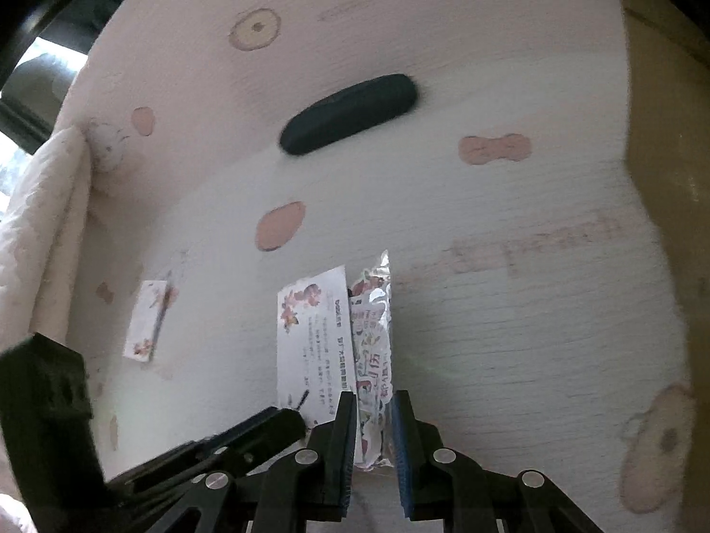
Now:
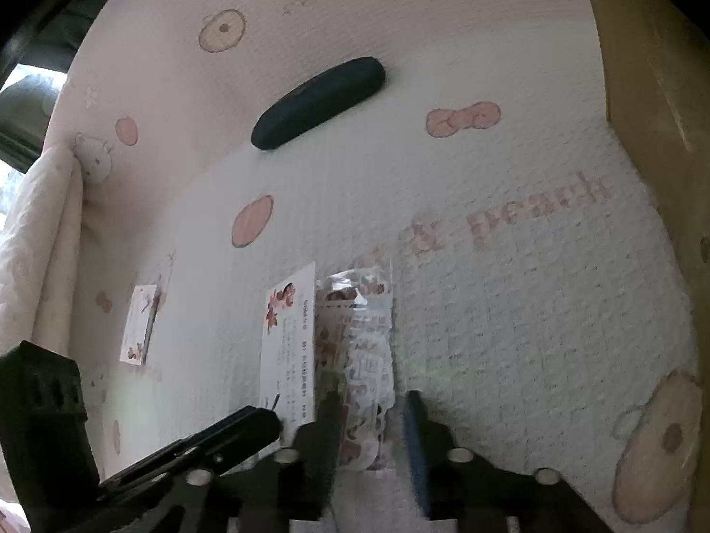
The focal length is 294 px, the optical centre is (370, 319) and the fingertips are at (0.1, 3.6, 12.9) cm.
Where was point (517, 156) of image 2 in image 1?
[545, 190]
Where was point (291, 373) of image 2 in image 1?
[325, 369]
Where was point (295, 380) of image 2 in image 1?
[330, 375]
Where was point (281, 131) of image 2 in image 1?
[312, 138]
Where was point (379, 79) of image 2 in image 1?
[412, 97]
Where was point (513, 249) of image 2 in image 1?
[540, 277]
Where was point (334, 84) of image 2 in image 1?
[367, 98]
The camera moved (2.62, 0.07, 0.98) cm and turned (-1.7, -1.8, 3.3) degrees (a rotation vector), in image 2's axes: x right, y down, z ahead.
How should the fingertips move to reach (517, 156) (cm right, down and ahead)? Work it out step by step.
In image 1: (545, 190)
Lens distortion: too large to triangulate
Depth ≈ 13.1 cm
Right of the camera ≈ 8.2 cm
Down from the camera ≈ -9.2 cm
Offset = (right, down, depth) - fingertips = (8.2, -9.2, 13.1) - (0.1, 3.6, 12.9) = (8.1, -12.8, 0.2) cm
Is that point where the fingertips would close? no
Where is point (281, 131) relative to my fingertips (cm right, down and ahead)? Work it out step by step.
In image 1: (312, 138)
Lens distortion: too large to triangulate
Depth ≈ 23.7 cm
Right of the camera ≈ -8.7 cm
Down from the camera ≈ -18.5 cm
Offset = (right, down, depth) - fingertips = (-8.7, -18.5, 23.7) - (0.1, 3.6, 12.9) = (-8.8, -22.1, 10.8) cm
Is that point where the fingertips would close? no
